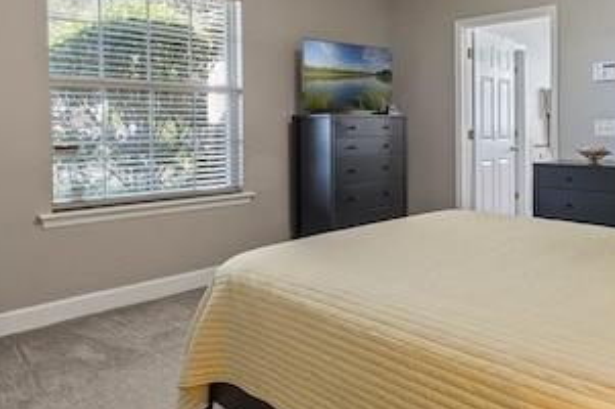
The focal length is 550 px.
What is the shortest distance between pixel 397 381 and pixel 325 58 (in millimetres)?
3488

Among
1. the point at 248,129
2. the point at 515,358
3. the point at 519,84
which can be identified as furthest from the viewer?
the point at 519,84

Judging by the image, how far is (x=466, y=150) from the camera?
4761 mm

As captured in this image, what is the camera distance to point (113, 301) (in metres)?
3.73

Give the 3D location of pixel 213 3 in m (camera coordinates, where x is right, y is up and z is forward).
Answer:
(-0.67, 1.49, 3.98)

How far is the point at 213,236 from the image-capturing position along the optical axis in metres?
4.19

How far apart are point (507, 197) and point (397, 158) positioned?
4.67ft

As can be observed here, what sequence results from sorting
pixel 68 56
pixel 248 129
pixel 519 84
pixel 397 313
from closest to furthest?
pixel 397 313 → pixel 68 56 → pixel 248 129 → pixel 519 84

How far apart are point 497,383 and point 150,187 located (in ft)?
10.2

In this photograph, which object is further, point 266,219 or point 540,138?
point 540,138

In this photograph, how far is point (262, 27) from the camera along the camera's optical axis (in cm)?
421

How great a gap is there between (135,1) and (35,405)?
2424mm

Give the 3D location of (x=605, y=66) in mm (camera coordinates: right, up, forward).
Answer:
(2190, 1004, 3659)

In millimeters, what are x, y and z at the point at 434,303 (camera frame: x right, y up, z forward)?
(346, -258, 1467)

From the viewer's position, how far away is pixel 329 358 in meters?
1.55

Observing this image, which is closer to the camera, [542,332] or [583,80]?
[542,332]

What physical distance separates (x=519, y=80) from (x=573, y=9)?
1779 millimetres

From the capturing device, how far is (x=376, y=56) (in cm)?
481

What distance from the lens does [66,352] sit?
3.08m

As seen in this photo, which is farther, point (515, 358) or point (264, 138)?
point (264, 138)

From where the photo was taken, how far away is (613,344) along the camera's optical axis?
1.12m

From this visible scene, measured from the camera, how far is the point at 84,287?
3.64 metres

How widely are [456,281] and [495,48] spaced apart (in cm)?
394
